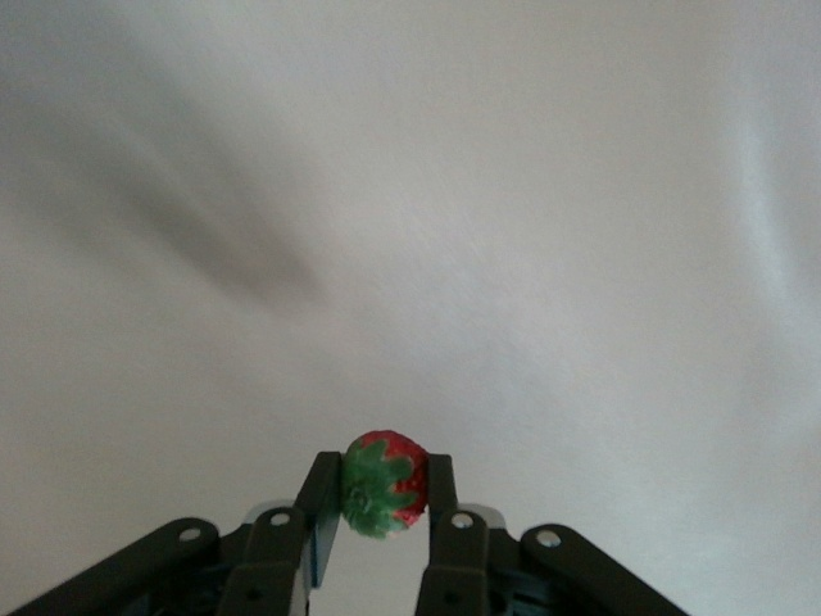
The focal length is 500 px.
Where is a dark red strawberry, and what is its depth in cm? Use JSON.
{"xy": [399, 465], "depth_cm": 14.7}
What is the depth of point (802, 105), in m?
0.27
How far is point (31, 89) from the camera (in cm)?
19.7
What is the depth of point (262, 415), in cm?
27.1
